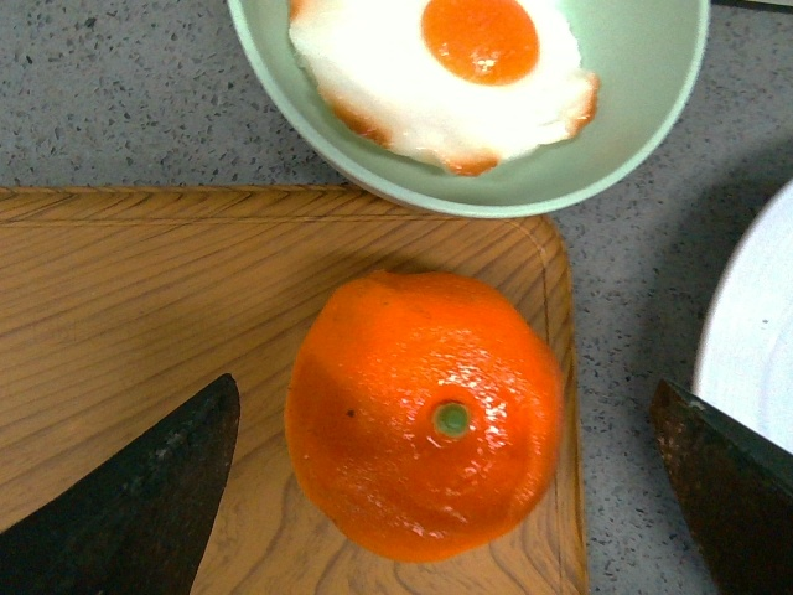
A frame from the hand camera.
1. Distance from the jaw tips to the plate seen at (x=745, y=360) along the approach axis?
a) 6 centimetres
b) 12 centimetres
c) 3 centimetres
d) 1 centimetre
a
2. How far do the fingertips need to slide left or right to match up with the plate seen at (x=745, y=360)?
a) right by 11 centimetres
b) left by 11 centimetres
a
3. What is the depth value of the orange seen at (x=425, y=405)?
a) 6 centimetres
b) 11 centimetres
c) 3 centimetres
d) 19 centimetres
b
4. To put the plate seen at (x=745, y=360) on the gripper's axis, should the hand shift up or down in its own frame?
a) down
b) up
a
